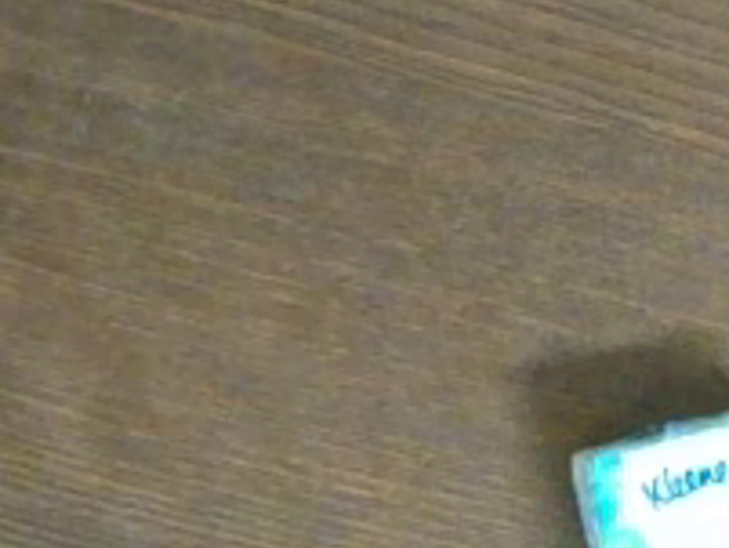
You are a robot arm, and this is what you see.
what depth is the spot at (45, 143) at
Use m. Return JSON.
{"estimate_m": 0.319}
Please report the distance between the lens and the spot at (114, 415). Use m. Return JSON.
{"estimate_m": 0.310}
How far is it from the spot at (458, 132) over to the spot at (56, 495)? Use m. Return JSON.
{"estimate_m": 0.135}
